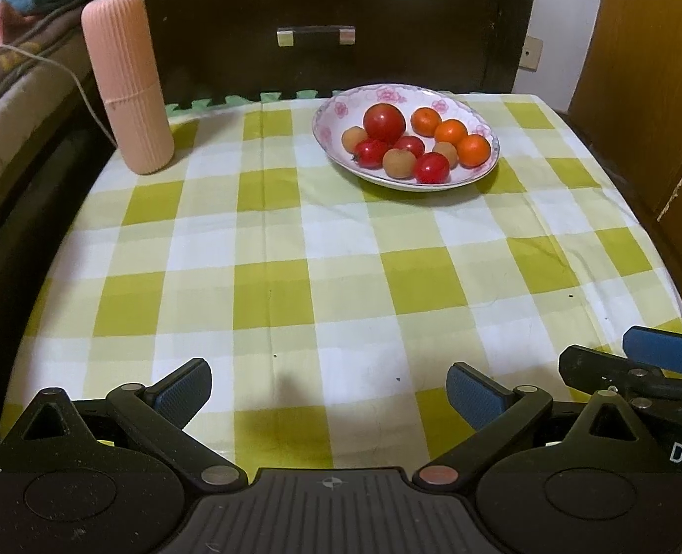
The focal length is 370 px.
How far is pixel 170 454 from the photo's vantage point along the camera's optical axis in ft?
0.211

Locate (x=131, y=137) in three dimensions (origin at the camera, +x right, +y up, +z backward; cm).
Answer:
(-20.1, 13.5, -29.8)

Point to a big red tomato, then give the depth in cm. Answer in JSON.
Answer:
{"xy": [383, 122], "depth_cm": 33.3}

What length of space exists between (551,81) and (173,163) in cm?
98.8

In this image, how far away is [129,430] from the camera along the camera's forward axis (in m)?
0.072

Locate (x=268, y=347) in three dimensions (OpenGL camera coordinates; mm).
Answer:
(-47, -46, -238)

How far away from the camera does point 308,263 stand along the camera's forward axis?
0.282 m

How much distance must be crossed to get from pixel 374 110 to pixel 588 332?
27.7 centimetres

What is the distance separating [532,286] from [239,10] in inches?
16.79

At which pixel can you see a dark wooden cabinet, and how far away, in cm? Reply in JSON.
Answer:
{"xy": [317, 5], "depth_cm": 34.8}

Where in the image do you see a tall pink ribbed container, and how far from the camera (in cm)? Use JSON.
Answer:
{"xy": [127, 82], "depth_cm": 25.3}

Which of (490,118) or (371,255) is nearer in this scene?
(371,255)

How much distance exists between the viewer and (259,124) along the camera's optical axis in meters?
0.393

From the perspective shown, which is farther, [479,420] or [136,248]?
[136,248]

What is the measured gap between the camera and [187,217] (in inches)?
12.00

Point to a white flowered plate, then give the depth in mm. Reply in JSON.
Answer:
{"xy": [450, 108], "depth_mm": 379}

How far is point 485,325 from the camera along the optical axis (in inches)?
9.97

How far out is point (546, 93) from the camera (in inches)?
32.99

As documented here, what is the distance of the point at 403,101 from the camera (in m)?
0.394

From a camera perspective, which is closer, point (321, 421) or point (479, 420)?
point (479, 420)

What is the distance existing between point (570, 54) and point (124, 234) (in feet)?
3.601
